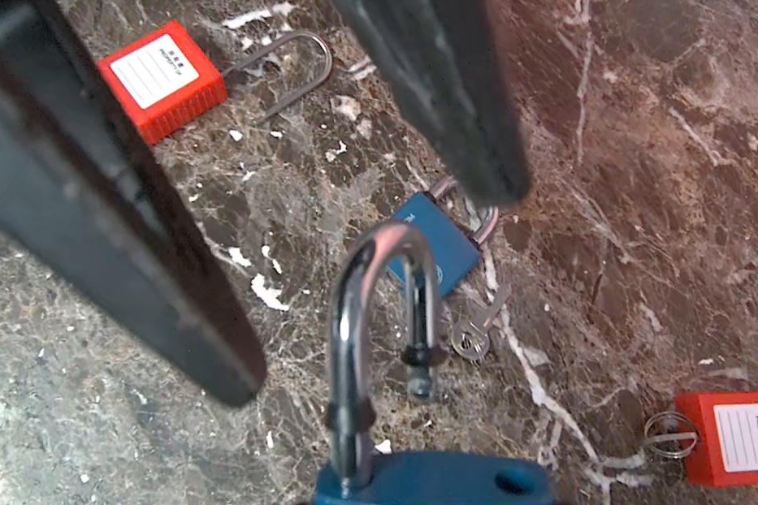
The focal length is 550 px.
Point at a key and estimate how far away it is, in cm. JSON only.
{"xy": [473, 343], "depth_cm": 26.7}
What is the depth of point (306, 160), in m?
0.283
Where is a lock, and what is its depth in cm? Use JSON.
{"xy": [457, 249], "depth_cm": 26.6}
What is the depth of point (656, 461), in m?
0.267
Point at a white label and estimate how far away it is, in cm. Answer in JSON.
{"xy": [750, 452], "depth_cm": 25.5}
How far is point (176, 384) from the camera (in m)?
0.240
